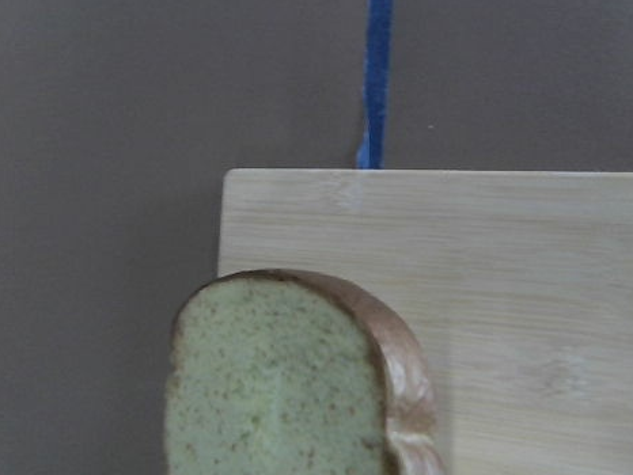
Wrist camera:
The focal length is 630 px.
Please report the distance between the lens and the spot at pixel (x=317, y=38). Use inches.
10.1 in
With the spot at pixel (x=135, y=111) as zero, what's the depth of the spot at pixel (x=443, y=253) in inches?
-2.8 in
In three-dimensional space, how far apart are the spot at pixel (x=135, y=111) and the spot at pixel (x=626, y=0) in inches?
8.2 in
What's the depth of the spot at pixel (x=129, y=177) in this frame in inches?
11.3 in
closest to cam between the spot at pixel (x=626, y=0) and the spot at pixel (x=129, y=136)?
the spot at pixel (x=626, y=0)
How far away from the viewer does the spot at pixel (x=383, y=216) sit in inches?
8.9 in
